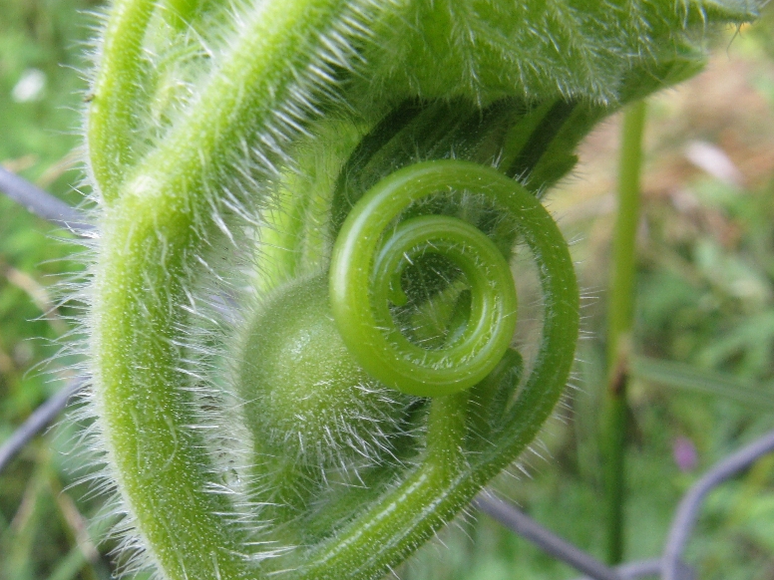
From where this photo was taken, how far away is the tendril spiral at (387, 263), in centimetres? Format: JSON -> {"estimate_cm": 11.4}
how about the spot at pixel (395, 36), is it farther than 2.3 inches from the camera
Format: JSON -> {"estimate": true}
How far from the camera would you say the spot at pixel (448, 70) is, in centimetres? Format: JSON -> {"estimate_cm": 11.0}
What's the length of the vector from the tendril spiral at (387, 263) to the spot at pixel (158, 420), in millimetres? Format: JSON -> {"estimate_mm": 25}
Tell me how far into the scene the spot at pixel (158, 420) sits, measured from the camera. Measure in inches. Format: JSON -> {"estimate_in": 4.6}
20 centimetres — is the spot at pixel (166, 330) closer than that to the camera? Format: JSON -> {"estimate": true}
